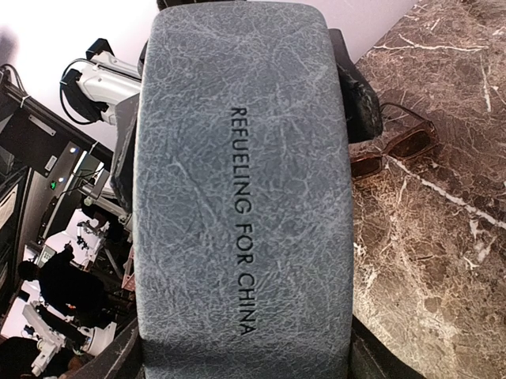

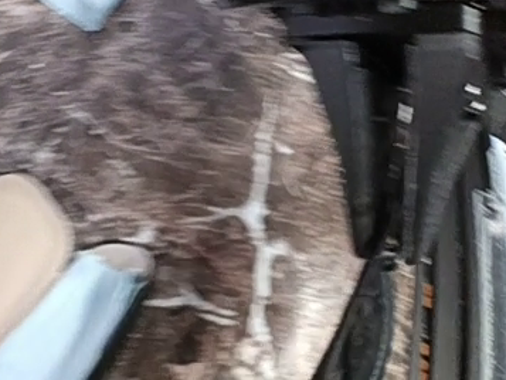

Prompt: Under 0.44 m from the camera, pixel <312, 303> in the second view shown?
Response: Yes.

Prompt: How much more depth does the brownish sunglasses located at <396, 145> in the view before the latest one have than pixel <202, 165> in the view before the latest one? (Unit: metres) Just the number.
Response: 0.213

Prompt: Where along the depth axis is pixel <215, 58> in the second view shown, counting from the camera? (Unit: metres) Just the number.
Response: 0.357

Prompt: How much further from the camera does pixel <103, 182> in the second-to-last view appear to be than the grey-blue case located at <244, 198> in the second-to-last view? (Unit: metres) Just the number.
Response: 0.736

